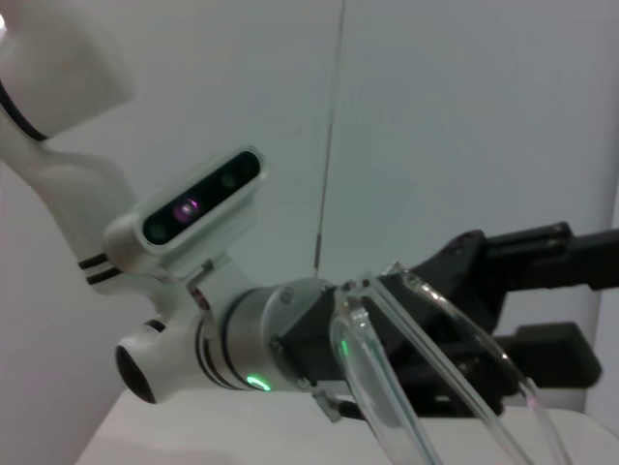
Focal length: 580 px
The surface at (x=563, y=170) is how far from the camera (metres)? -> 0.732 meters.
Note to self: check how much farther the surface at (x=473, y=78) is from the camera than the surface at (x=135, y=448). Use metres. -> 0.150 meters.
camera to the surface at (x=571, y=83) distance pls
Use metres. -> 0.720 meters.
